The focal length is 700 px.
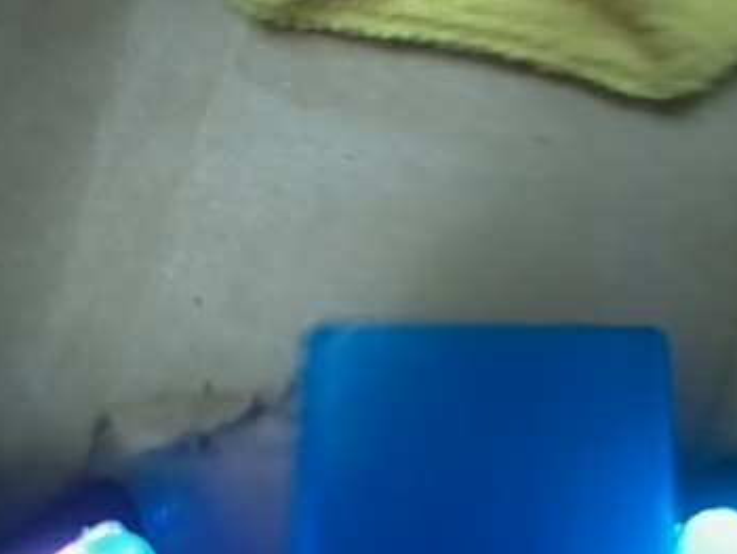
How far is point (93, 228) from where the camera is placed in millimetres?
70

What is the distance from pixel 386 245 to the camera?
72 millimetres

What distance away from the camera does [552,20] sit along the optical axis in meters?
0.066

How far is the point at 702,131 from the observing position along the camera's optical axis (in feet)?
0.236

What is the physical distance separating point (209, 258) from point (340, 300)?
1.4 cm

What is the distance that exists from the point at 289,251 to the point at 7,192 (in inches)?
1.10

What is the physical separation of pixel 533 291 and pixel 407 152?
19 millimetres

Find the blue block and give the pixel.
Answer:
(485,542)

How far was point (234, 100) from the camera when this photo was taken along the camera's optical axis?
2.90 inches

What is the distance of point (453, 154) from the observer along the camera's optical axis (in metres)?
0.073

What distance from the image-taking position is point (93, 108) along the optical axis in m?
0.071

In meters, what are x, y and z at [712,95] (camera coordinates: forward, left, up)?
(0.072, -0.037, 0.019)

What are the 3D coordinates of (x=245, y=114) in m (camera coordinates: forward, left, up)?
(0.074, 0.013, 0.017)

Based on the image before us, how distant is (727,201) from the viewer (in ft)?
0.232

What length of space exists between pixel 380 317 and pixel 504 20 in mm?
32
